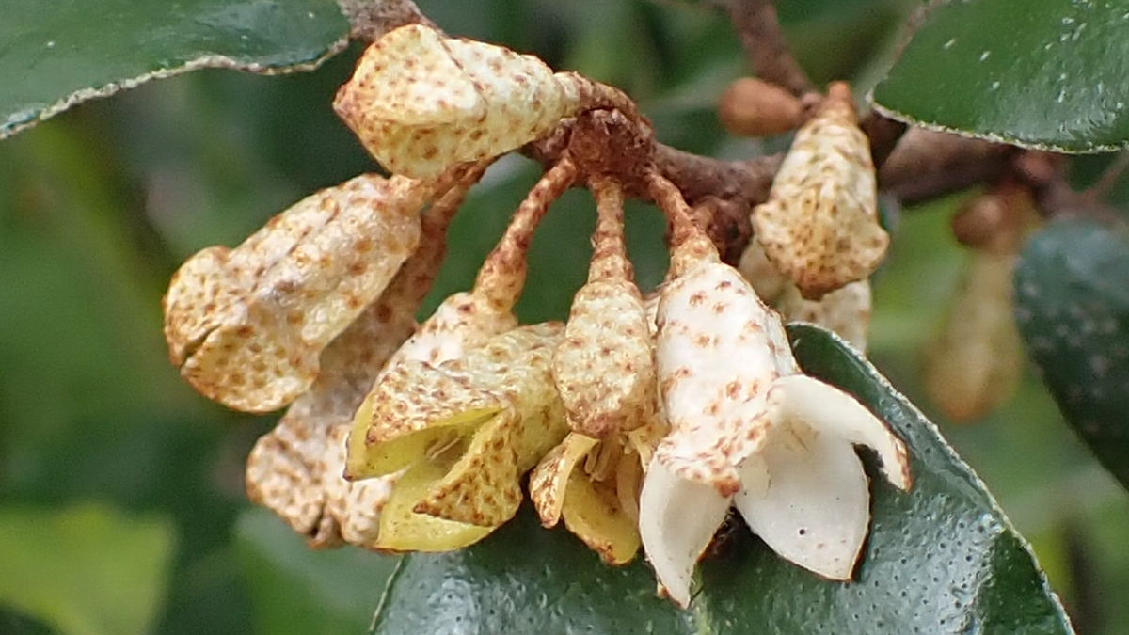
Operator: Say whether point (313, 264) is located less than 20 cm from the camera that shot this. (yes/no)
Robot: Yes.
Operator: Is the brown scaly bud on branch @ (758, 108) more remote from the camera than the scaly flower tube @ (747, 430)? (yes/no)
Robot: Yes.
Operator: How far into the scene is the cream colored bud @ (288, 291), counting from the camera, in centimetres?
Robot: About 8.0 cm.
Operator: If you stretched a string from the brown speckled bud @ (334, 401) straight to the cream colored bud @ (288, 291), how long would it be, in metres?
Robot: About 0.006 m.
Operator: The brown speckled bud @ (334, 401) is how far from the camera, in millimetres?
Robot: About 84 mm.
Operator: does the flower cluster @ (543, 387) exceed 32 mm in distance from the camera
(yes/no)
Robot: Yes.
